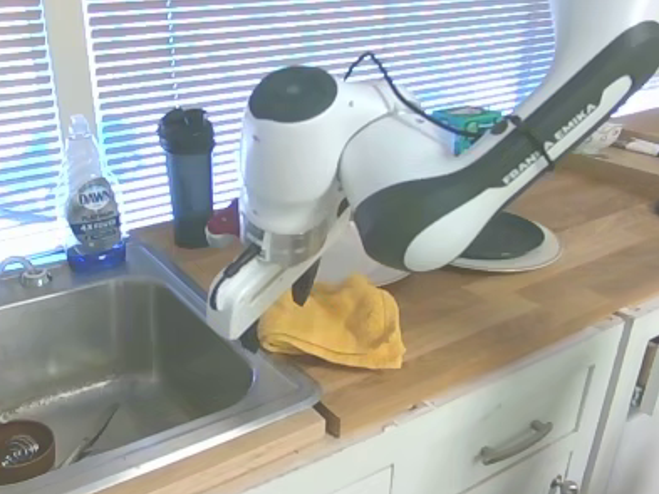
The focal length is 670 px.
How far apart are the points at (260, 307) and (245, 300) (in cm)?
4.7
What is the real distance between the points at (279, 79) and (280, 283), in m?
0.230
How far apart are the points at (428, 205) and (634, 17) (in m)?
0.190
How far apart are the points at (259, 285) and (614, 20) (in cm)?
36.3
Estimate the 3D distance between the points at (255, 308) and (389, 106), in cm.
24.3
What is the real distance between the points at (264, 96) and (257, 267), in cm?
17.7
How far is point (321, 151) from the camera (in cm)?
53.7
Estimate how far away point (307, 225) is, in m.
0.607
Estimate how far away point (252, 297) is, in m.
0.668
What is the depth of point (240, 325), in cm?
67.9
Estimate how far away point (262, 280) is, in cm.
65.5
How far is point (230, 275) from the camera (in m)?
0.626
